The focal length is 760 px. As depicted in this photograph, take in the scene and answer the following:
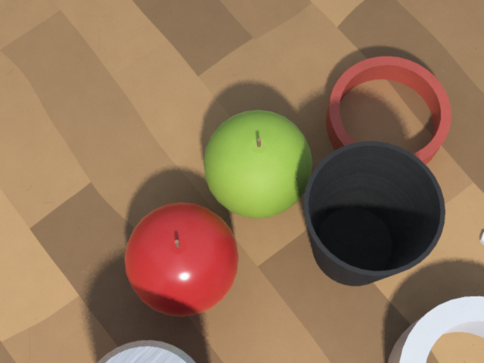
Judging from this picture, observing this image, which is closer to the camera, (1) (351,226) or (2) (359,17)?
(1) (351,226)

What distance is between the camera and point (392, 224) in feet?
1.806

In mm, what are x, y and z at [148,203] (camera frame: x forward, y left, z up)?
(570, 70, -16)

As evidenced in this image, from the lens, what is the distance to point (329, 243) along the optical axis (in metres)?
0.556

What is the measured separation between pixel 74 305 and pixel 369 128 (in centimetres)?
25.9

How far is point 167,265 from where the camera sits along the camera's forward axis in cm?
48.4

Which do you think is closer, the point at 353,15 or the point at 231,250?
the point at 231,250

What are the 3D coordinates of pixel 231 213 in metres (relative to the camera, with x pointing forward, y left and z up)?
(0.568, 0.008, -0.024)

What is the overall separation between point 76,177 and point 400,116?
25.5cm

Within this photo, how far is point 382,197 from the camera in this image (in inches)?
21.19

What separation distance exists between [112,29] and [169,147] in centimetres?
11.6

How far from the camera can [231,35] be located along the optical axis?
0.618 meters

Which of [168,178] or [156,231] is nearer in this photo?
[156,231]

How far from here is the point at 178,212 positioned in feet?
1.642

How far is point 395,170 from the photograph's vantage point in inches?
19.78

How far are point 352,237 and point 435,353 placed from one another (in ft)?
0.327

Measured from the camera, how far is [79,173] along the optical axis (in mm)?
578

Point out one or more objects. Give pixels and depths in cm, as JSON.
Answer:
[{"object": "cup", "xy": [372, 212], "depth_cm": 56.3}]
